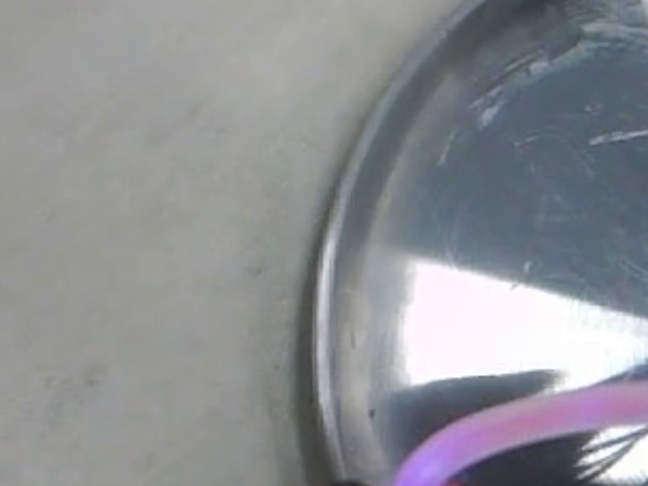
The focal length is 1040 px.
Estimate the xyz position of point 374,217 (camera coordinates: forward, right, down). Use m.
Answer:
(0.278, 0.014, -0.007)

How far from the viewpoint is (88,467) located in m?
0.255

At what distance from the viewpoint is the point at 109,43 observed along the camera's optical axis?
0.285 meters

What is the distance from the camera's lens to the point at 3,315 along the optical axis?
26.2 centimetres

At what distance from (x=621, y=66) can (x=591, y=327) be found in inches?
3.12

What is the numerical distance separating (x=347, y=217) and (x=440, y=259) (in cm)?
3.0

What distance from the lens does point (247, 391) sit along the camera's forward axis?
26.5cm

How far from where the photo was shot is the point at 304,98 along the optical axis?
28.8 centimetres

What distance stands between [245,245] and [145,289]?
28mm

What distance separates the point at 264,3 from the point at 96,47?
0.047 meters

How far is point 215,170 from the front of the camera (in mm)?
279

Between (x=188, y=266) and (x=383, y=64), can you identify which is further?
(x=383, y=64)

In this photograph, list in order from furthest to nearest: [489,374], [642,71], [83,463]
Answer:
[642,71] → [489,374] → [83,463]

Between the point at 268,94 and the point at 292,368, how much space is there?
0.247 ft

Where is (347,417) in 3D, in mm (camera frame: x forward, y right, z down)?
(261, 6, 44)

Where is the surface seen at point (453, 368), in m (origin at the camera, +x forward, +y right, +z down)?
(0.275, 0.034, 0.033)

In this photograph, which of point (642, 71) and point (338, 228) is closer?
point (338, 228)

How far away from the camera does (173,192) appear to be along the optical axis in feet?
0.906

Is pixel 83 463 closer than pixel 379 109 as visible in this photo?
Yes

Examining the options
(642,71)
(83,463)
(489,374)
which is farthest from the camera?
(642,71)

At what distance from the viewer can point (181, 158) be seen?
279mm

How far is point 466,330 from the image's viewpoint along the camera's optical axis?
279mm

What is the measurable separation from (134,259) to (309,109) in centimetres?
6.3
